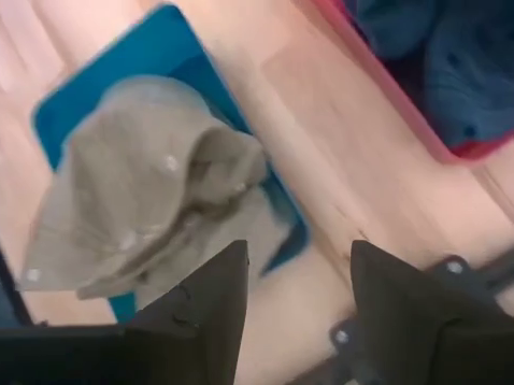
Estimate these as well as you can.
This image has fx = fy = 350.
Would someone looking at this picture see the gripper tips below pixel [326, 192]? Yes
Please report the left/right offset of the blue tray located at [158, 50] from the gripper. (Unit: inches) 4.6 inches left
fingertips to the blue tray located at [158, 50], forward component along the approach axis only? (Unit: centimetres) Roughly 26.7 centimetres
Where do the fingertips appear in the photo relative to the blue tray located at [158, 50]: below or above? Below
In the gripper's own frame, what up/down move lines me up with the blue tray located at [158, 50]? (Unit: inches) 2.8 inches up
